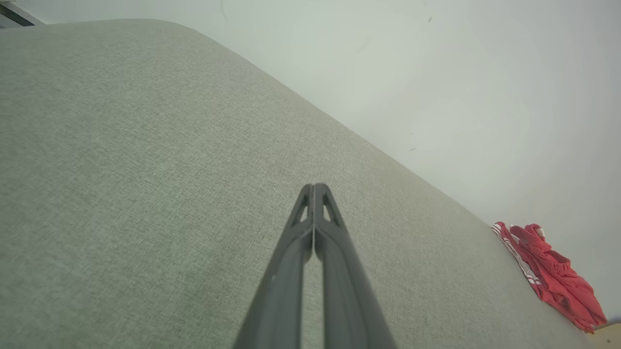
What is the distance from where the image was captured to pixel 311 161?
29.7 centimetres

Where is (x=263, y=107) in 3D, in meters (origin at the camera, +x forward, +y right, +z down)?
(0.329, -0.066, -0.108)

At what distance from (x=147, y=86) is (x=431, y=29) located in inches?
22.82

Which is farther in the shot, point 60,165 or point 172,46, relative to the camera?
point 172,46

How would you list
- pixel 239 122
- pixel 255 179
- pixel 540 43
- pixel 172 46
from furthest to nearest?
pixel 540 43, pixel 172 46, pixel 239 122, pixel 255 179

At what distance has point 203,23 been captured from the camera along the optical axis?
1.865ft

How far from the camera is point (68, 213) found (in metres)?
0.14

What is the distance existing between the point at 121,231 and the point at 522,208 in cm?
98.2

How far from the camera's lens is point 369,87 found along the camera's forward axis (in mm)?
604

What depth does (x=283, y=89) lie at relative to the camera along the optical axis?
1.372 feet

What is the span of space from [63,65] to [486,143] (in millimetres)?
836

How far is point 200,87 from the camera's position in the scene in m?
0.29

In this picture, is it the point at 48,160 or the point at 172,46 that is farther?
the point at 172,46

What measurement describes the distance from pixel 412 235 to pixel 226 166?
0.799ft

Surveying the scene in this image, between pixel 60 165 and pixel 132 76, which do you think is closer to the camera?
pixel 60 165

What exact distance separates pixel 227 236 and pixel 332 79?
537 millimetres

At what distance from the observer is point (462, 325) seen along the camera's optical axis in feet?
0.83

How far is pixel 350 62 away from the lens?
22.83 inches

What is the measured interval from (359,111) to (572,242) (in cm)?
87.6

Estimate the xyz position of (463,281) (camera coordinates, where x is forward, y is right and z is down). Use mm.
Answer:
(305, 201, 128)

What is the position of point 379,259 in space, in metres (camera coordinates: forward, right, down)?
(0.249, 0.073, 0.079)

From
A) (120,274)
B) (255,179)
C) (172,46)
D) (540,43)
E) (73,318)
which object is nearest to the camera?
(73,318)

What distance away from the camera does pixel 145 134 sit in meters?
0.20
